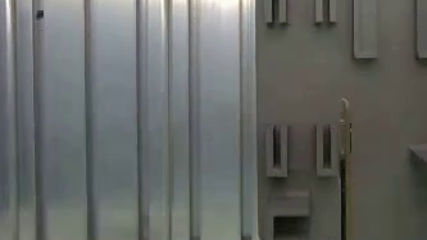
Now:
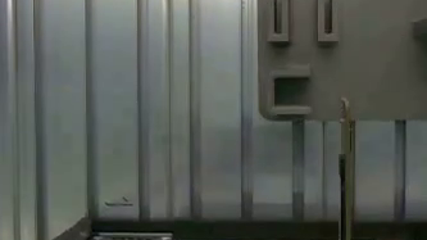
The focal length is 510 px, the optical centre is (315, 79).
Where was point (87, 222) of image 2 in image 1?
out of view
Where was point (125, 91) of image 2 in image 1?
[125, 214]
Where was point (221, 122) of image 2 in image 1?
out of view
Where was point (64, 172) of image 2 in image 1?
out of view
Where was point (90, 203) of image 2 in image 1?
out of view
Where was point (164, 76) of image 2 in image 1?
[165, 199]
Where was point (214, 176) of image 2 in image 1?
out of view
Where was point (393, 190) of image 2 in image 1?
out of view
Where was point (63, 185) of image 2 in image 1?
out of view
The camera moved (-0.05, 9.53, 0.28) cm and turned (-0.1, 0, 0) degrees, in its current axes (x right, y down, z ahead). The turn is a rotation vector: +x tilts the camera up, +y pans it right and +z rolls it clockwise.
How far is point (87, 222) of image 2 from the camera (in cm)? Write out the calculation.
Match in image 1: out of view, so can't triangulate
Estimated depth ≈ 38.2 cm
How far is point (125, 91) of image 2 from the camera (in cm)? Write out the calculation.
Match in image 1: (125, 214)
Lens distortion: small
Corrected for the turn = (125, 214) rotated by (0.1, 0, 0) degrees = (125, 213)
Parallax in y = 213 - 91 = 122 px
Pixels from centre = 213 - 79 = 134 px
Depth = (focal length * move down - pixels from centre * move ahead) / parallax = (510 * 9.53 - 134 * 0.28) / 122 = (4860.3 - 37.52) / 122 = 4822.78 / 122 = 39.5 cm
